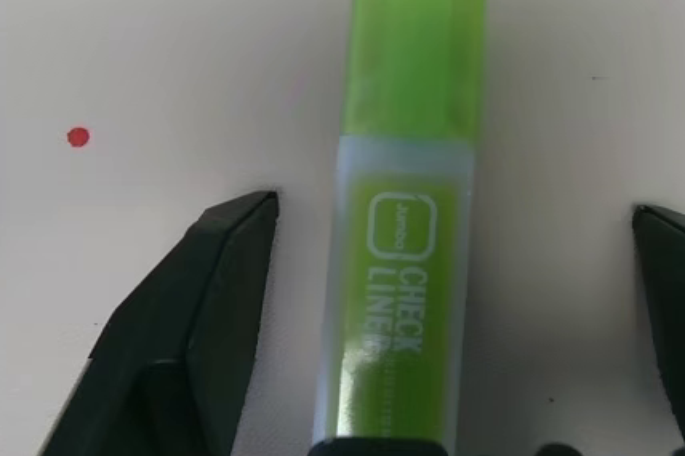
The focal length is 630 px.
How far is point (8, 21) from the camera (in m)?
0.131
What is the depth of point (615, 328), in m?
0.124
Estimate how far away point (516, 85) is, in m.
0.130
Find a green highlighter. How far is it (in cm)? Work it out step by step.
Position in the image: (404, 183)
Edges: (335, 199), (469, 210)
Apparent size = √((469 - 335)² + (210 - 199)²) = 134 px
Physical size ≈ 2.3 cm
Depth = focal length × physical size / apparent size = 630 × 2.3 / 134 = 10.8 cm
